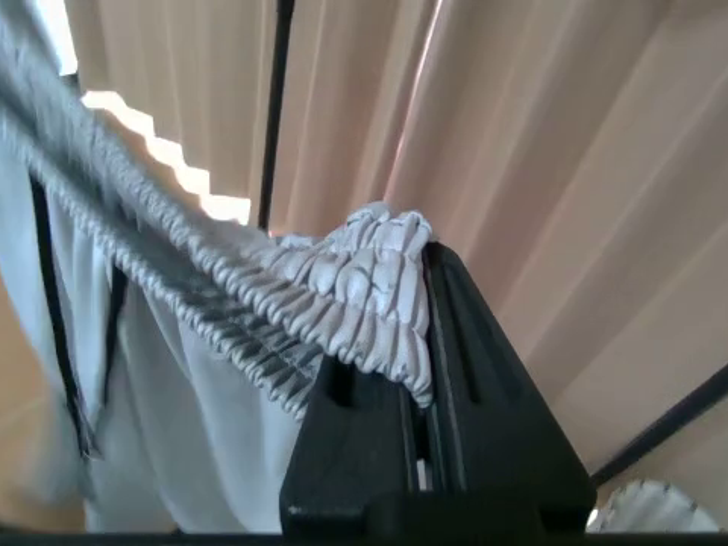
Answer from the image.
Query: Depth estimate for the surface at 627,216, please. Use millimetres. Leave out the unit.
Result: 655
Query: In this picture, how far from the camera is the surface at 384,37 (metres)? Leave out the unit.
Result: 0.768
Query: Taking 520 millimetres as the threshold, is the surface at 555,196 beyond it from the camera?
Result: Yes
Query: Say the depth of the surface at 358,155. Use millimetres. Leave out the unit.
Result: 933
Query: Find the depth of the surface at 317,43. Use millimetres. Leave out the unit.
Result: 879
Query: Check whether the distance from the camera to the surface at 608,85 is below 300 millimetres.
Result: No
